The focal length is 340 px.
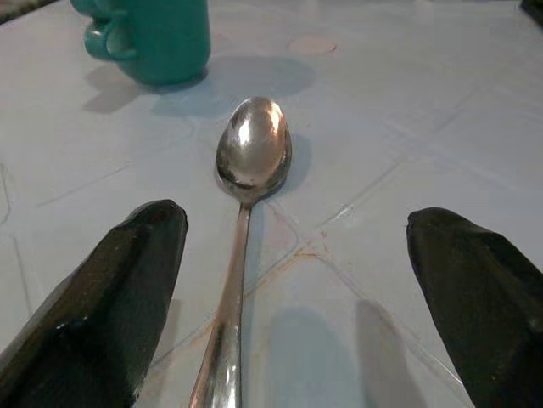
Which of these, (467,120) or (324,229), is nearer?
(324,229)

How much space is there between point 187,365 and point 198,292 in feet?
0.090

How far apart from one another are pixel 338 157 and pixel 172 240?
132 mm

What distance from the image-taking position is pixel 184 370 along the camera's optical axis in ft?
0.372

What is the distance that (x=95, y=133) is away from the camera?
221 millimetres

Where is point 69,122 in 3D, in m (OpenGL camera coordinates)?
(-0.135, 0.051, -0.230)

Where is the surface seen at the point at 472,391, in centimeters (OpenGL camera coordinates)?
(4.2, -4.0, -7.2)

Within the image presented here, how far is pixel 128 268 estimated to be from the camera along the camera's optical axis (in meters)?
0.065

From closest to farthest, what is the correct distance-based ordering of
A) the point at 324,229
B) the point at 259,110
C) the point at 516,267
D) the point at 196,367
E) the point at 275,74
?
the point at 516,267
the point at 196,367
the point at 324,229
the point at 259,110
the point at 275,74

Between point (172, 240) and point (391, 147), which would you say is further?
point (391, 147)

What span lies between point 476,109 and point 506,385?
0.748 ft

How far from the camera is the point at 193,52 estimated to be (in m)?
0.250

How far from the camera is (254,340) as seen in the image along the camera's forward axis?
121 millimetres

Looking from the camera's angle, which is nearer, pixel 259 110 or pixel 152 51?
pixel 259 110

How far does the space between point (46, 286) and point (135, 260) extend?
97mm

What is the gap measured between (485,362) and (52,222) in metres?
0.176

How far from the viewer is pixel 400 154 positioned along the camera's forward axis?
0.202m

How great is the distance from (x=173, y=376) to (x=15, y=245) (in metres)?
0.098

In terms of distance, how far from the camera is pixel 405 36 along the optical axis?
14.12 inches

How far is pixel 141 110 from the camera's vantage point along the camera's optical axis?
242 mm

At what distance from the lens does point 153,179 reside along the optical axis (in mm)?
185

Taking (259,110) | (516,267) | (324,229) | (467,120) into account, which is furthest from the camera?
(467,120)

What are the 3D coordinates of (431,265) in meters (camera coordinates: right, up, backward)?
(0.041, -0.017, -0.089)
